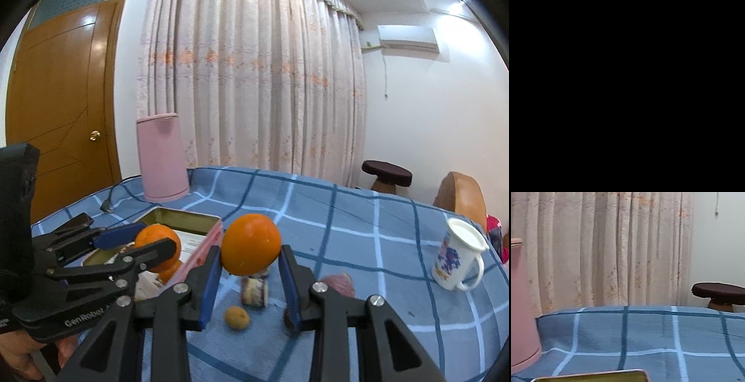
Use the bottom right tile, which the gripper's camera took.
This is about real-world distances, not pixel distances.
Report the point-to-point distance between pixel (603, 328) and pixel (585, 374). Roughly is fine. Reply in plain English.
Around 0.2 m, point to point.

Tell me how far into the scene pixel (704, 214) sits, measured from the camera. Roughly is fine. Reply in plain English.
It's roughly 2.5 m from the lens.

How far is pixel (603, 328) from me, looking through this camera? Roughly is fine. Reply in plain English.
It's about 0.4 m away.

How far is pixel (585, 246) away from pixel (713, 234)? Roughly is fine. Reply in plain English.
Estimated: 1.7 m.

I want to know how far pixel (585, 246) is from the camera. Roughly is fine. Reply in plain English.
The depth is 1.4 m.

